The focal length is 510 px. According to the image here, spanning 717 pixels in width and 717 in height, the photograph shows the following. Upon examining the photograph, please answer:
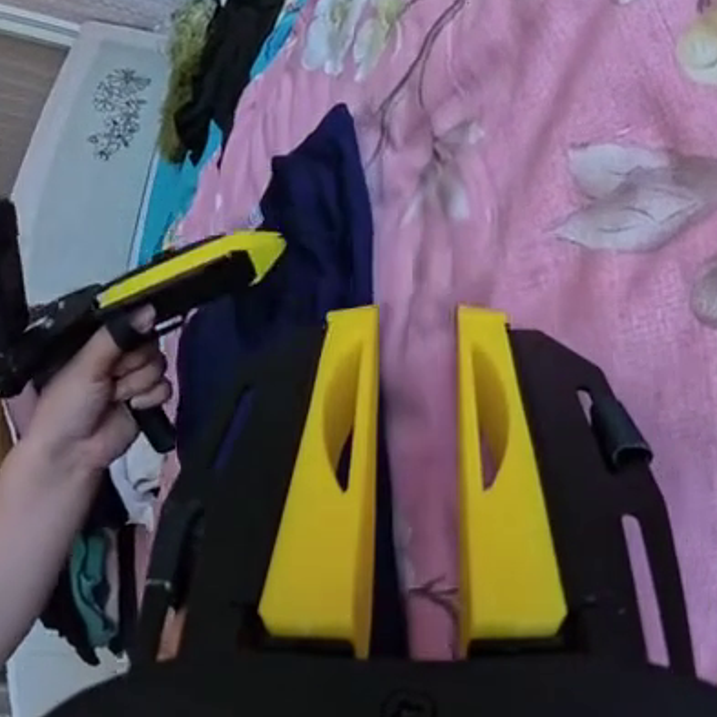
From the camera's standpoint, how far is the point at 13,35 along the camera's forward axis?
1541 mm

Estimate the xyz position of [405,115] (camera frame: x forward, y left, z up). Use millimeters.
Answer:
(239, -23, 122)

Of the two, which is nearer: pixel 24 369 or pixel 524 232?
pixel 524 232

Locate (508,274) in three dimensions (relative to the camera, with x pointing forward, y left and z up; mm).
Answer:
(168, -51, 28)

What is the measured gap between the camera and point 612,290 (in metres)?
0.131

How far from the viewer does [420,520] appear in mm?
193

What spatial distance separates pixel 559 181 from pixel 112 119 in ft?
6.055

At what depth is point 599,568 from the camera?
2.52 inches

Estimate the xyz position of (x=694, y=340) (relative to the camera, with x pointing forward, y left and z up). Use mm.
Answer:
(108, -81, 3)

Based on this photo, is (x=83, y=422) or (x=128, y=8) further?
(x=128, y=8)

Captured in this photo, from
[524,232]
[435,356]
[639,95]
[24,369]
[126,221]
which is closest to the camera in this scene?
[639,95]

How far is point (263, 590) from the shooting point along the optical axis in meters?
0.067

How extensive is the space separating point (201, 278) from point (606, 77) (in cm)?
22.9

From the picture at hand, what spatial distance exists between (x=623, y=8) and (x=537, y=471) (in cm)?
15.2

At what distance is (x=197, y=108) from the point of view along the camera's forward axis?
0.871m

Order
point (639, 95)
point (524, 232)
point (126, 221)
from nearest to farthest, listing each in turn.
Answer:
1. point (639, 95)
2. point (524, 232)
3. point (126, 221)

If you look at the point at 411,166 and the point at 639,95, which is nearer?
the point at 639,95

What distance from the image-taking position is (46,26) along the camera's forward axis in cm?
154.2

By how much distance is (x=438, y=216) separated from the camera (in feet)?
0.679

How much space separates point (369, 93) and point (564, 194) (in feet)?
0.575

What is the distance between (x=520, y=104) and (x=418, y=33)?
10.3 cm

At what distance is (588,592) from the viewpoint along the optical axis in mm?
62
